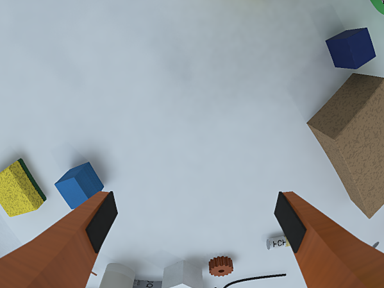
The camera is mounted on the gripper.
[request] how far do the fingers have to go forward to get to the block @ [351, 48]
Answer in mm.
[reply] 43 mm.
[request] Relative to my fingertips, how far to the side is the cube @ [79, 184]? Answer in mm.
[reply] That's 99 mm left.
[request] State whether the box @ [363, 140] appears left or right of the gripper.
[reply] Should be right.
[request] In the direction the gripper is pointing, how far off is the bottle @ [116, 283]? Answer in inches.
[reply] Approx. 2.1 in.
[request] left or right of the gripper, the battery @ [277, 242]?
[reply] Going by the photo, right.
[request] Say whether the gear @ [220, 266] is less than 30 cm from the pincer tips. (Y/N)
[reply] Y
